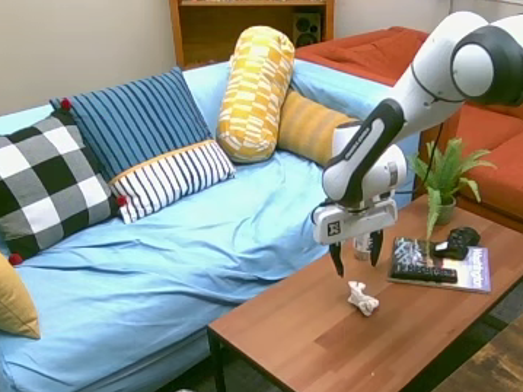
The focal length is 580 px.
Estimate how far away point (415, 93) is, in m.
0.934
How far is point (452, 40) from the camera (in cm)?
85.4
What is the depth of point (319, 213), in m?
1.244
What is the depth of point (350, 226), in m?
1.277
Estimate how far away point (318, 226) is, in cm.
124.5
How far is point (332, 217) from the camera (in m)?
1.247
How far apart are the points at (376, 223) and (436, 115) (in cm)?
39.2
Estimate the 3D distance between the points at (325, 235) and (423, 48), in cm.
47.1
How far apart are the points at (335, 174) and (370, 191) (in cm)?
7.8
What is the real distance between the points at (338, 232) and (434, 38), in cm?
49.6
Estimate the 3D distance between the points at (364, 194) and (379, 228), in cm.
22.6
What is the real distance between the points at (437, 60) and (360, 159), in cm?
22.2
